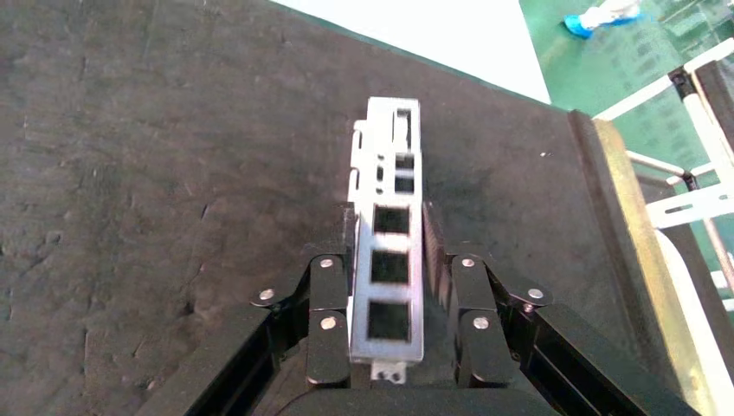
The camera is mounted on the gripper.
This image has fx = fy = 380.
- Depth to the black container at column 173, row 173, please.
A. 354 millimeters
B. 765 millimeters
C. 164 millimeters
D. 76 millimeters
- C
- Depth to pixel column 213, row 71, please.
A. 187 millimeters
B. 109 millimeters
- A
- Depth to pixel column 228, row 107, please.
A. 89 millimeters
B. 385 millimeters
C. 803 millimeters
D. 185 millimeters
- D
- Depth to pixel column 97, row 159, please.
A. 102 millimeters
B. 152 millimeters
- B
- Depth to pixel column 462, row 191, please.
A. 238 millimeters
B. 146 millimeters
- A
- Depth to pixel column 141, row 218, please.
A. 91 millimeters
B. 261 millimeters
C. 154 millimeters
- C
